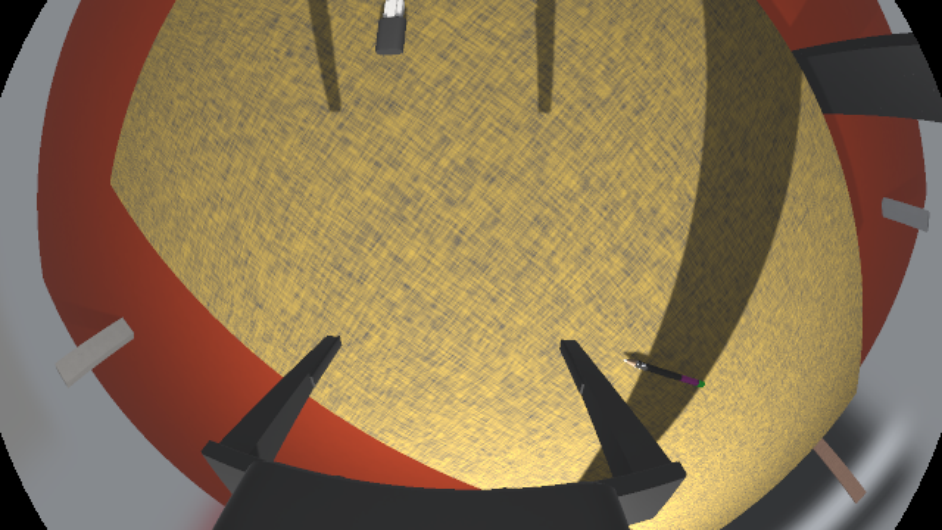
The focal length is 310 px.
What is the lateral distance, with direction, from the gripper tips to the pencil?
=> 18.5 cm right
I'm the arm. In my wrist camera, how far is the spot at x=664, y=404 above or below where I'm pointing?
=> 13.1 cm down
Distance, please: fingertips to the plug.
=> 18.6 cm
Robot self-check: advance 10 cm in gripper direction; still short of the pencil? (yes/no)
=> no
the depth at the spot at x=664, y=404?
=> 24.9 cm
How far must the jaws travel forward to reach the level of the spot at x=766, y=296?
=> 6.9 cm
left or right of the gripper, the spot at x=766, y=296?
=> right
